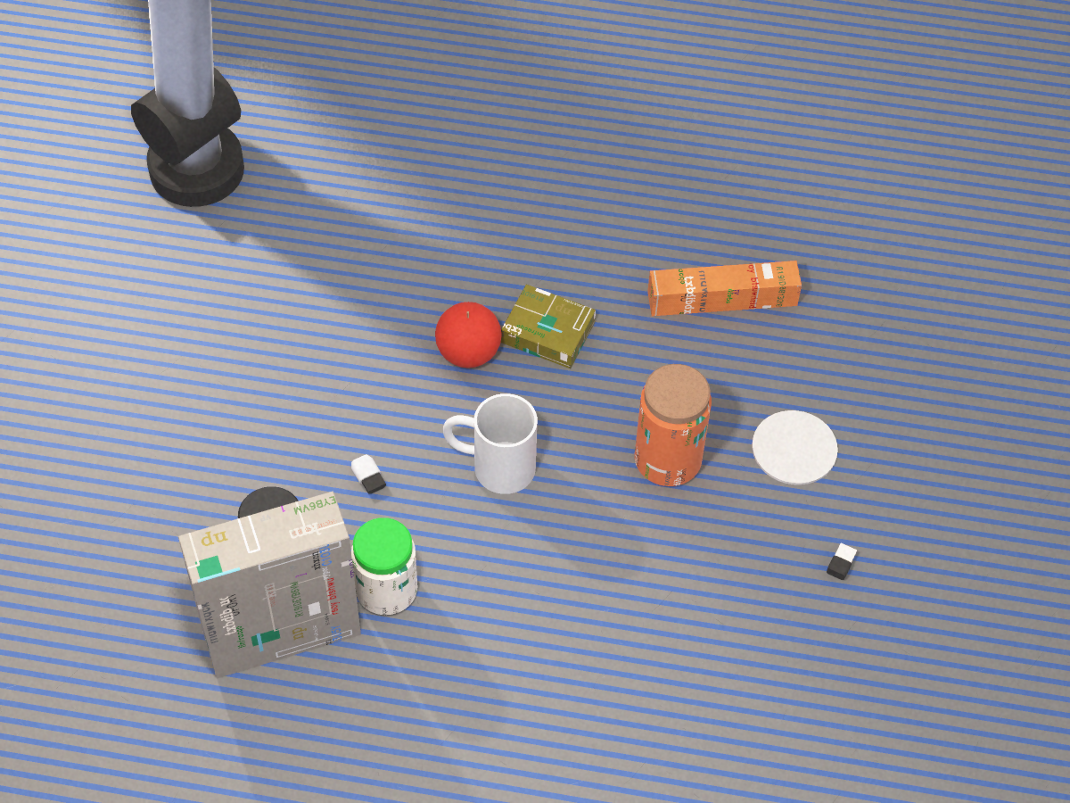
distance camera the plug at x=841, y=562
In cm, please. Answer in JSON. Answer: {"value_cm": 225}
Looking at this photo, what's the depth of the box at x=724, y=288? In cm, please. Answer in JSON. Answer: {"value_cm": 241}
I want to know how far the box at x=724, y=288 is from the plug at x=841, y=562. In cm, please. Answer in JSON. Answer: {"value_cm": 36}
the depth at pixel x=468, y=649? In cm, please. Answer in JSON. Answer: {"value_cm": 220}
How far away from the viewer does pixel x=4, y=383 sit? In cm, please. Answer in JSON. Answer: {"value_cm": 237}
